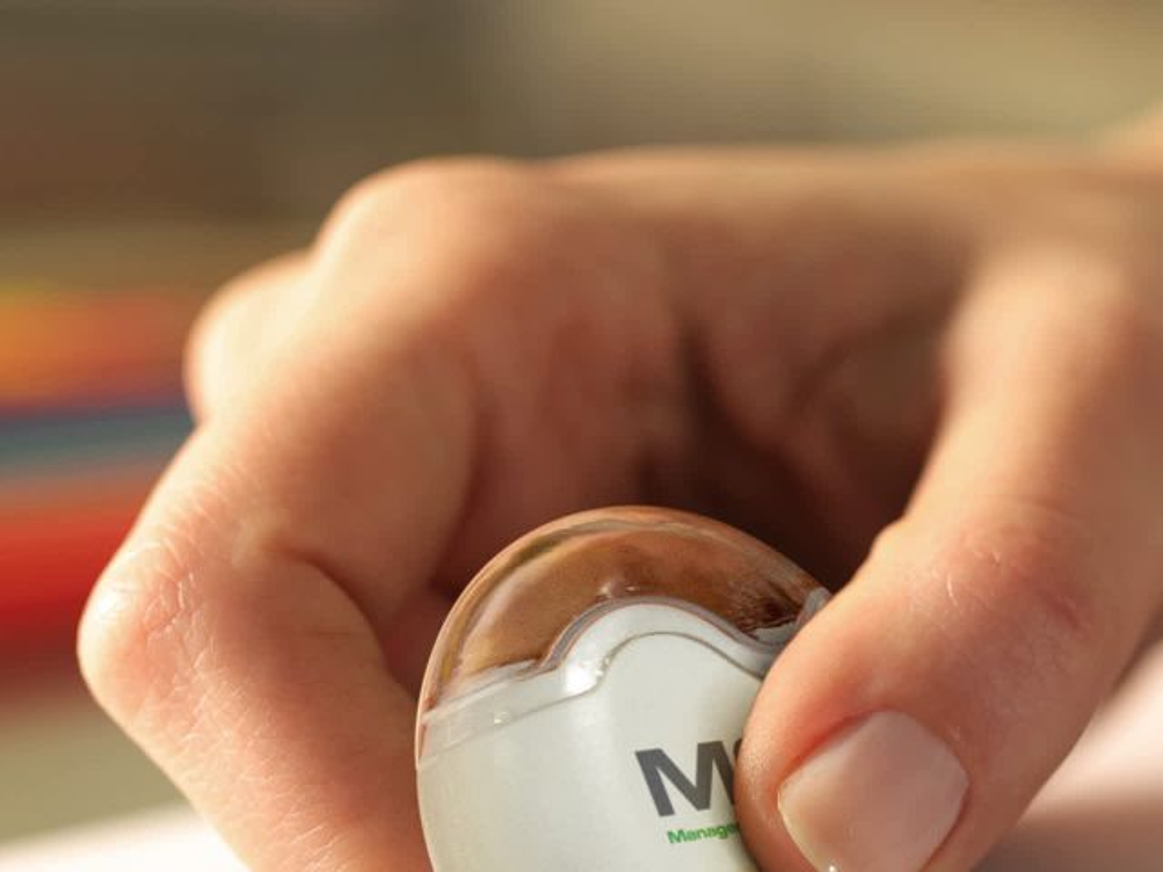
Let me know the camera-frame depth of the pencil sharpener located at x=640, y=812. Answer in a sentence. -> From the lens, the pencil sharpener located at x=640, y=812 is about 11.1 in away.
